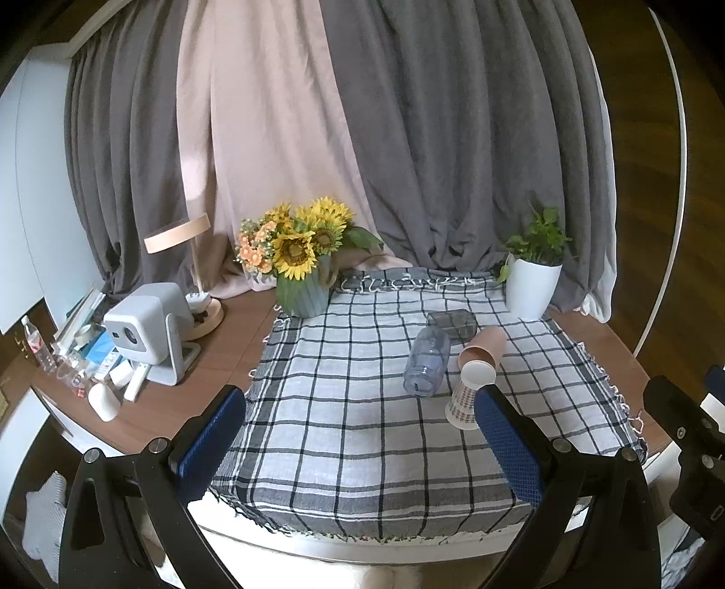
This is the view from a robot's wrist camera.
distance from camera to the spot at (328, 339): 0.598 m
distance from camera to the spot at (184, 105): 0.493 m
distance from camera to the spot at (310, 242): 0.500 m
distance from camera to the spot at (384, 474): 0.328 m
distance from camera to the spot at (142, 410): 0.418 m
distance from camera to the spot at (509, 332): 0.566 m
